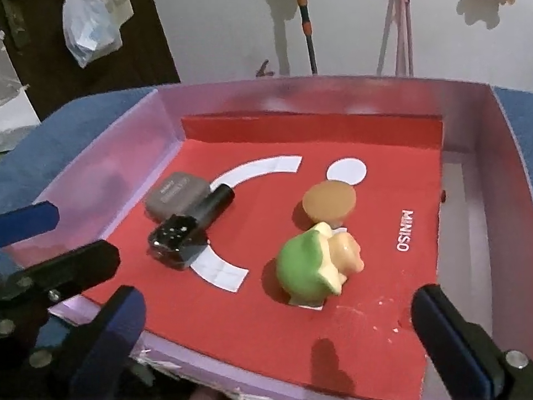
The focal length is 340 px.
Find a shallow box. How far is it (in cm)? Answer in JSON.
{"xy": [492, 259], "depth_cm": 17.9}
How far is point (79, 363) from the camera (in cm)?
6.4
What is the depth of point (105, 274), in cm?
13.2
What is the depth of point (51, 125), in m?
0.547
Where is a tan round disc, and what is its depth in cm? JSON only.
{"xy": [330, 201], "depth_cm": 23.0}
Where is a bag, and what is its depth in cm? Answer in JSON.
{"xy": [93, 37], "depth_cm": 88.5}
